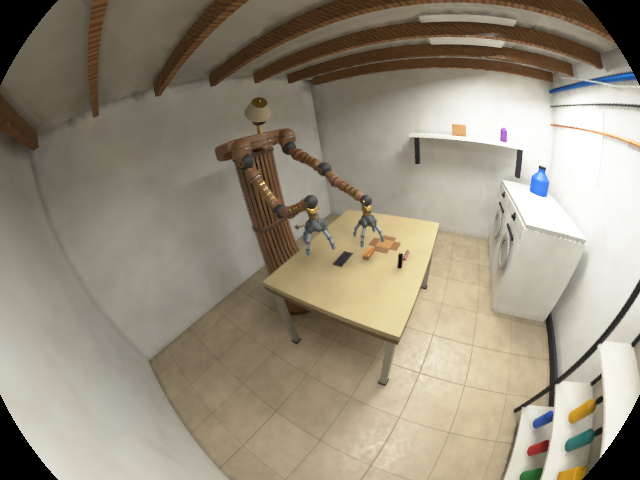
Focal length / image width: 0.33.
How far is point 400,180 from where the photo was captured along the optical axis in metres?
3.132

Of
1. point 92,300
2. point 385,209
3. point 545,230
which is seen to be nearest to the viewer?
point 545,230

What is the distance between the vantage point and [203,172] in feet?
6.710

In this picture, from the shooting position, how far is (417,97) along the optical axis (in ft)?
7.525

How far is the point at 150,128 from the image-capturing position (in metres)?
1.415

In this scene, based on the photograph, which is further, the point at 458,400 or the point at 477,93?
the point at 477,93

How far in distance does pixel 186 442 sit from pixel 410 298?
194.5 centimetres

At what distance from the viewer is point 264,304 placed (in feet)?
7.828

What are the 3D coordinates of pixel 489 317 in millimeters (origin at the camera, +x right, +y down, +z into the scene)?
(1725, 789, 1600)

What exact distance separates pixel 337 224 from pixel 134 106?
2392 millimetres

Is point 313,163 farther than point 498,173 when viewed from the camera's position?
No

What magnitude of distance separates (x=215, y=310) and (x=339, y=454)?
6.960 feet

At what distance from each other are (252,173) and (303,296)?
906 mm

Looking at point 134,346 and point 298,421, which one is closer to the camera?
point 298,421

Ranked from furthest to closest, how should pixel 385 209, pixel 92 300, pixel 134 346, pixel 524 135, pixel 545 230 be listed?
pixel 385 209 > pixel 524 135 > pixel 134 346 > pixel 92 300 > pixel 545 230

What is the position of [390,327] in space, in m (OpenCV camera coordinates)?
(0.363, 0.451, 1.001)

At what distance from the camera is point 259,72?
1909 mm

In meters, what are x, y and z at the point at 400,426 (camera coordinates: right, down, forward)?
(0.574, 1.330, 1.041)

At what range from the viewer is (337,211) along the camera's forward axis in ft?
13.765

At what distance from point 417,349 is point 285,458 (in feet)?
4.597

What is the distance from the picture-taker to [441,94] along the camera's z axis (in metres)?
2.077

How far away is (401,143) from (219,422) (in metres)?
3.939

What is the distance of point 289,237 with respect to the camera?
210.0 cm
